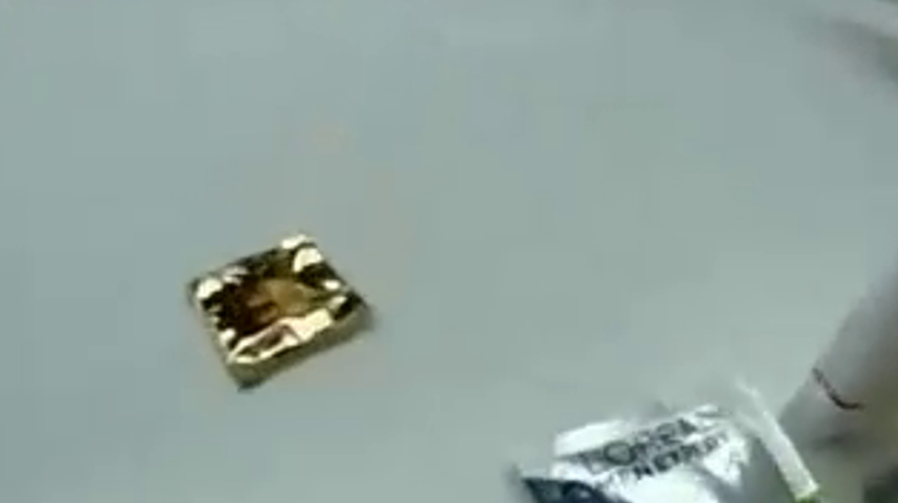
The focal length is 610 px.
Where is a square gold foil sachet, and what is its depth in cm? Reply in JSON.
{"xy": [278, 304], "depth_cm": 25.1}
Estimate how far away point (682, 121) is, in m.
0.398
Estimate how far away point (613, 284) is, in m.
0.277
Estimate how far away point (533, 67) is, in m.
0.428
